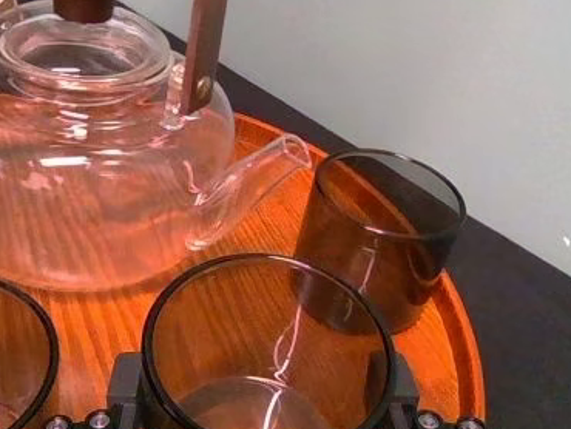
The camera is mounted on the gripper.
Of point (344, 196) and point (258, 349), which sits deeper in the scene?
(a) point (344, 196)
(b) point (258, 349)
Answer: a
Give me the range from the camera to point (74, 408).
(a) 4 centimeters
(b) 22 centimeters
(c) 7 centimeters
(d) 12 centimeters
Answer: b
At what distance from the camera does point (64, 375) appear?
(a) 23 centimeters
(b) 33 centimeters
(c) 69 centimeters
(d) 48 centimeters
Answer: a
